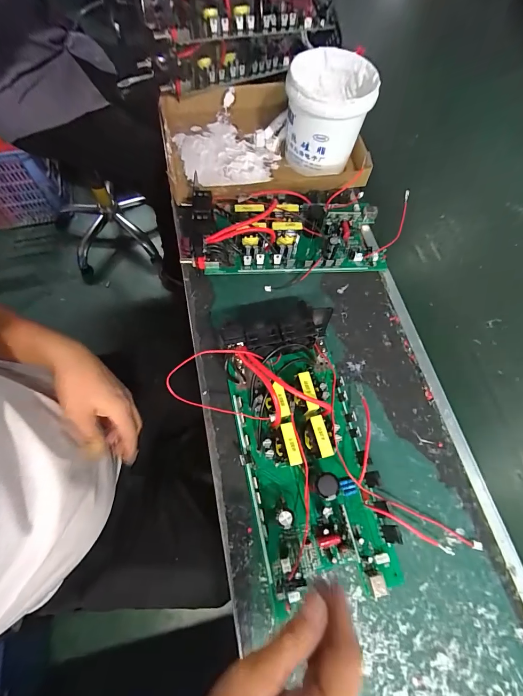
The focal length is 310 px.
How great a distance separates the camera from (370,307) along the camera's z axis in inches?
16.74

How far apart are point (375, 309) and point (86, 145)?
102.6 centimetres

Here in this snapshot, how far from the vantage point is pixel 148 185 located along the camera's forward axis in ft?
3.47

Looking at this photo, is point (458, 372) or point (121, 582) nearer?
point (121, 582)

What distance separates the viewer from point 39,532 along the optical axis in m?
0.29

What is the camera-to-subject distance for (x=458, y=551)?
1.033 feet

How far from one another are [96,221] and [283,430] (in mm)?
1408

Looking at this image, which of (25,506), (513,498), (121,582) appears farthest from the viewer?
(513,498)

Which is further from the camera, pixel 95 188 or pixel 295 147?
pixel 95 188

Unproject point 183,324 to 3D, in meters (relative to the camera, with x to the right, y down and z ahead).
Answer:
(-0.296, -0.088, 1.188)

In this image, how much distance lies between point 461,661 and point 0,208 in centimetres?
171.9

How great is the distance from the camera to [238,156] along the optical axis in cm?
51.4

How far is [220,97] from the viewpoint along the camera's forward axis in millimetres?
554

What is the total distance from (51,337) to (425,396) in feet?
1.44

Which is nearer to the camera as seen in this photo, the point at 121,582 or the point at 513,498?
the point at 121,582

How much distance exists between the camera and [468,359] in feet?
2.33

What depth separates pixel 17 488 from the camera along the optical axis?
28.1cm

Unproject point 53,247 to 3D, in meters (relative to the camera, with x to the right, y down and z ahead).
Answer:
(-0.861, -0.418, 1.296)

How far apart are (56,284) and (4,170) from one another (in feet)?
1.37

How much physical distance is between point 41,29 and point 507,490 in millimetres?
1420

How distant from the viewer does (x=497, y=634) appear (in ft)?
0.95

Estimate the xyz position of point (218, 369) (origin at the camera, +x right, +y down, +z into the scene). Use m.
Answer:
(-0.053, 0.026, 0.387)

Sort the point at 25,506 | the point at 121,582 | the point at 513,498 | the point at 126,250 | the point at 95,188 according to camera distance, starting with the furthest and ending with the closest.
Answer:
the point at 126,250 > the point at 95,188 > the point at 513,498 > the point at 121,582 > the point at 25,506
